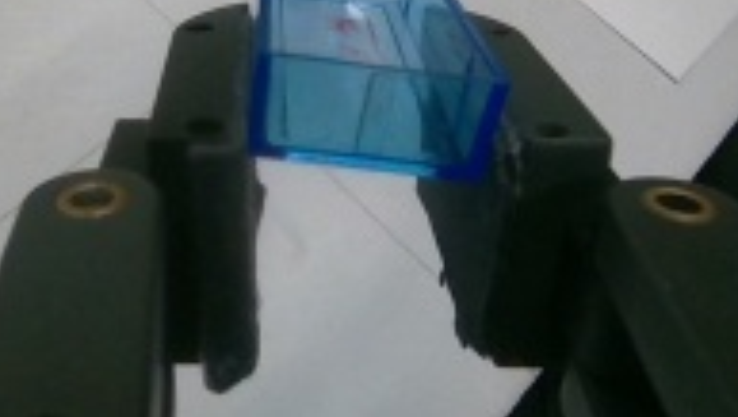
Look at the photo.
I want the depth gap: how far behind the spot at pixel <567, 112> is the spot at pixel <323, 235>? The gap is 10.2cm.
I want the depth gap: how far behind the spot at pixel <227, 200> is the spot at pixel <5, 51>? The gap is 10.9cm.
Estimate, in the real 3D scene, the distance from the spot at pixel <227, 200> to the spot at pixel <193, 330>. I'd say 1.6cm.
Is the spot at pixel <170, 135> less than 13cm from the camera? Yes
